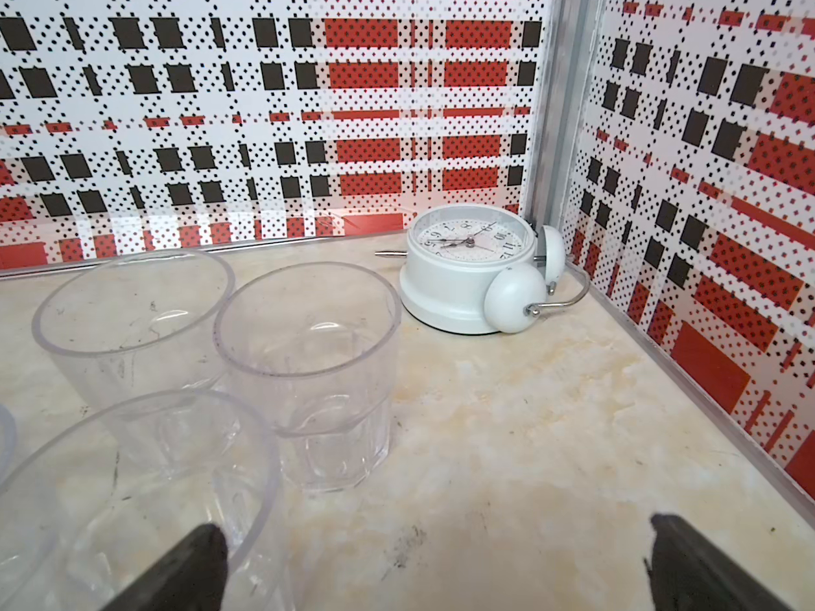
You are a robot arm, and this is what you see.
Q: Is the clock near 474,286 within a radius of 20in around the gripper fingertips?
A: yes
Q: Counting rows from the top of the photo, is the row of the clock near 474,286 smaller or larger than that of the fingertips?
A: smaller
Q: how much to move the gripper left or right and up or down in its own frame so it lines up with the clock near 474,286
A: right 1.1in; down 1.5in
